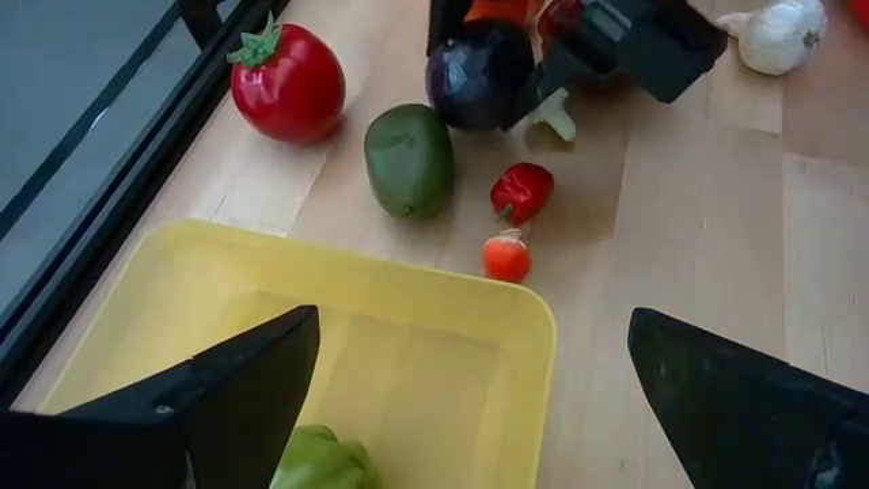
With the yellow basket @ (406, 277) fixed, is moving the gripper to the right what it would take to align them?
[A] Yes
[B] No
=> B
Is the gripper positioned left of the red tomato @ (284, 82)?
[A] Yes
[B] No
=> B
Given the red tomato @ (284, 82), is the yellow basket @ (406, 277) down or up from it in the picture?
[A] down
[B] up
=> A
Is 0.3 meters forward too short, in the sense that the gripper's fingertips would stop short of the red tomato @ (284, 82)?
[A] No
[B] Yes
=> A
